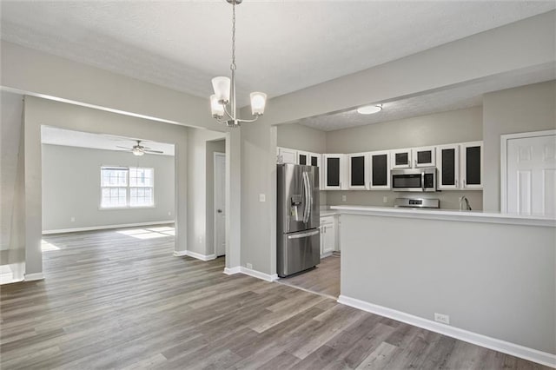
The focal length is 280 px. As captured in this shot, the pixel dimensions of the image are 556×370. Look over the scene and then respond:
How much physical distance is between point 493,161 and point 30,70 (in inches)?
226

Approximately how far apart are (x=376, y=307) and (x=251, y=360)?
5.27ft

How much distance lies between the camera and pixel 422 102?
4555 millimetres

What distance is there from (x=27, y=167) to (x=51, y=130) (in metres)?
2.93

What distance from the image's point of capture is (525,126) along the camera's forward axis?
3703 millimetres

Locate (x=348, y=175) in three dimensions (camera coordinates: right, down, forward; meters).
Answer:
(1.59, -0.22, 6.23)

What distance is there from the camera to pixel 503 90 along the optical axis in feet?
12.8

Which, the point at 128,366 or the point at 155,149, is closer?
the point at 128,366

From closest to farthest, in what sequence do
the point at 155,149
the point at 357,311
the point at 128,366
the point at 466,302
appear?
1. the point at 128,366
2. the point at 466,302
3. the point at 357,311
4. the point at 155,149

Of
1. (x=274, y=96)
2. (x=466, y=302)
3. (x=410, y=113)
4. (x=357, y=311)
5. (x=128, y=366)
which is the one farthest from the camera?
(x=410, y=113)

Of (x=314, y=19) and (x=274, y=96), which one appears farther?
(x=274, y=96)

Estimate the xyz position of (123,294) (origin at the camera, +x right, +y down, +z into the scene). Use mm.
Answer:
(-2083, 1485, 3742)

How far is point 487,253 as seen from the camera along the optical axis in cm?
249

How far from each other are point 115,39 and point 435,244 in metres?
3.74

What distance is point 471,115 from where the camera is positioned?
15.9 feet

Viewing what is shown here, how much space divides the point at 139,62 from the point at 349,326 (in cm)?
370

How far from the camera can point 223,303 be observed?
11.3ft

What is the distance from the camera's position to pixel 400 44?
274 cm

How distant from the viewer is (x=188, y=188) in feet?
19.9

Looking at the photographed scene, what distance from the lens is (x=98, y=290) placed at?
3904 mm

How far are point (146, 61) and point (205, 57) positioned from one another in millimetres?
687

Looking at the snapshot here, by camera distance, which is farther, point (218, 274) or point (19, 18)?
point (218, 274)

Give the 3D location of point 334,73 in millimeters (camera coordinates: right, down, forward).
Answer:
(685, -1366, 3389)
